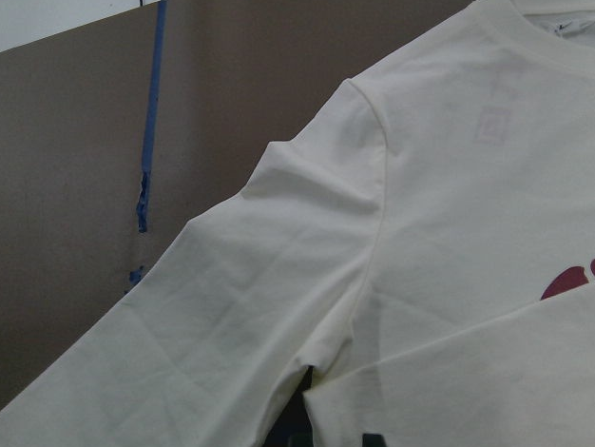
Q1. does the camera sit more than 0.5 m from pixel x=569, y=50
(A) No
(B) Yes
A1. (A) No

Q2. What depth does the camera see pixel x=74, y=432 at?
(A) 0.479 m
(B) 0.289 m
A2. (B) 0.289 m

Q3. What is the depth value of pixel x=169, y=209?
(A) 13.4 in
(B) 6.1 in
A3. (A) 13.4 in

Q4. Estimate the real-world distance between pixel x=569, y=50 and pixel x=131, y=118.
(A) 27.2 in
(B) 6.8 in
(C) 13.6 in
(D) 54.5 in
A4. (C) 13.6 in

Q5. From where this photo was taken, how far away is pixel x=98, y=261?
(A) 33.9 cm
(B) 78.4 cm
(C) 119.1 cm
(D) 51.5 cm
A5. (A) 33.9 cm

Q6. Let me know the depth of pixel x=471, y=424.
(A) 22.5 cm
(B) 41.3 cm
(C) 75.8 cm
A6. (A) 22.5 cm

